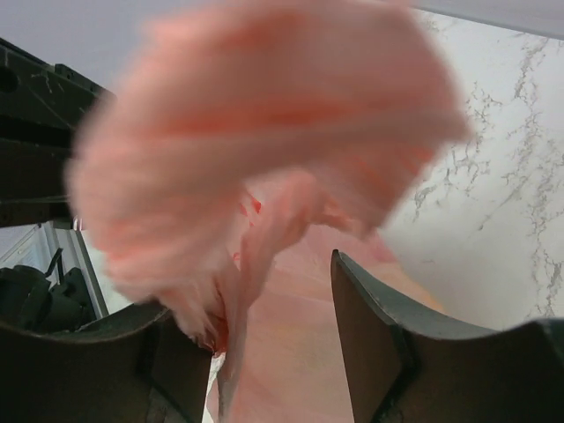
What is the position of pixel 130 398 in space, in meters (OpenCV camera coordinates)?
(-0.028, 0.034, 0.063)

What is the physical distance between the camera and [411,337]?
63 millimetres

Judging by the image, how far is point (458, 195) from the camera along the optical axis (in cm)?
39.0

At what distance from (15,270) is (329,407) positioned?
0.433m

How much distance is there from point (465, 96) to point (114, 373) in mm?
511

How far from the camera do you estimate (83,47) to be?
0.613 meters

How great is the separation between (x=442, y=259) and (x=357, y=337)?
0.301 metres

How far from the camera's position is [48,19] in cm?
56.6

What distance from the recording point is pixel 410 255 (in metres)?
0.381

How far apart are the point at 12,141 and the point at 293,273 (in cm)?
28.5

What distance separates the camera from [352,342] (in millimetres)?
109

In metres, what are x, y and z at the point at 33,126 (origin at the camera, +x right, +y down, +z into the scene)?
(-0.085, -0.030, 0.117)

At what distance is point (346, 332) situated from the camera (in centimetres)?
12.0

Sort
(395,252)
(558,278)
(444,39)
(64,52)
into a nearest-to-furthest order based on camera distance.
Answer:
(558,278) < (395,252) < (444,39) < (64,52)

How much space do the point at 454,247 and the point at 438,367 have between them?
35.4 centimetres

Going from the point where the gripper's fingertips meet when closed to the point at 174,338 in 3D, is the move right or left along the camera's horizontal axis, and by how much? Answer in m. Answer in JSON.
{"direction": "left", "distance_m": 0.024}

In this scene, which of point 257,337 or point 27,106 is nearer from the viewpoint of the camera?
point 27,106

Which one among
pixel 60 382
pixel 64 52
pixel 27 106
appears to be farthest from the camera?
pixel 64 52

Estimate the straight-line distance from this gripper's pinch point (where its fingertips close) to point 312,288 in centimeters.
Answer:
22.1

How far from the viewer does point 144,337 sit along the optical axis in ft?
0.219

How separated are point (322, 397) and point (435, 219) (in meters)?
0.224

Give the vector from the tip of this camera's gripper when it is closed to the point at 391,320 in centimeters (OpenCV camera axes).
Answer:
(2.7, 0.4, -7.2)

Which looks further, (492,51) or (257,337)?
(492,51)

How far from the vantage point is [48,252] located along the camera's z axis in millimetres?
672

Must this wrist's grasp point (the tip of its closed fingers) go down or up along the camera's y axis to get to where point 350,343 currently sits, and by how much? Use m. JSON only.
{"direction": "down", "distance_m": 0.023}

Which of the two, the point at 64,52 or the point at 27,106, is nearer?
the point at 27,106

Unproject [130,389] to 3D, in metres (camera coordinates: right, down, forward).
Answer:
(-0.027, 0.032, 0.061)
